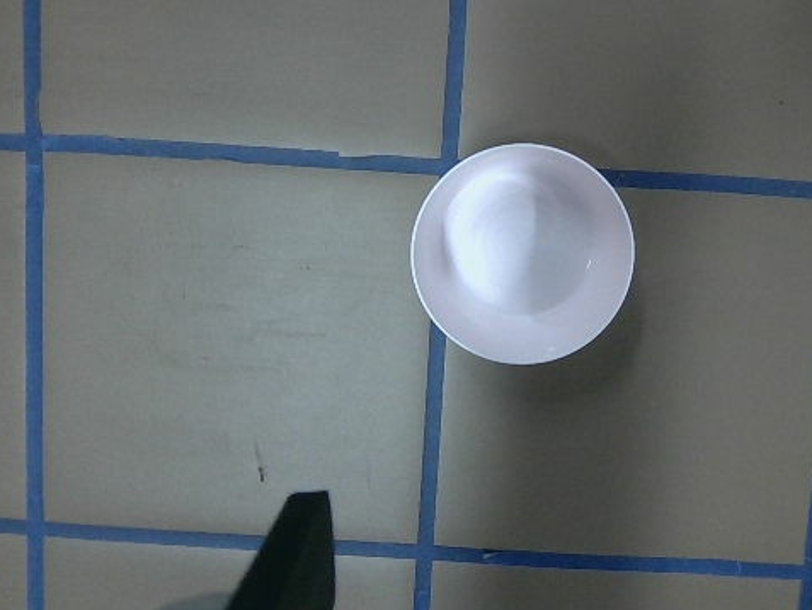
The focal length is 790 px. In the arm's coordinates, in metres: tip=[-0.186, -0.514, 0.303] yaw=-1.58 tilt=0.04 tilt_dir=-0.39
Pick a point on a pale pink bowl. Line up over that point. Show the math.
Pale pink bowl: at (523, 253)
Going straight down, the gripper lands at: (524, 279)
Offset right in the picture ≈ -0.001 m
Offset up in the picture ≈ 0.015 m
Picture right, in the arm's axes = (cos(yaw), sin(yaw)) = (cos(-1.58), sin(-1.58)) = (-0.009, -1.000)
Picture up, in the arm's axes = (-sin(yaw), cos(yaw)) = (1.000, -0.009)
Move = offset right × picture right + offset up × picture up = -0.001 × (-0.009, -1.000) + 0.015 × (1.000, -0.009) = (0.015, 0.001) m
Goal = tip + move = (-0.186, -0.514) + (0.015, 0.001) = (-0.171, -0.513) m
Length of the move = √(0.015² + 0.001²) = 0.015 m
Lined up to begin with (within 0.02 m)? 0.015 < 0.02, so yes
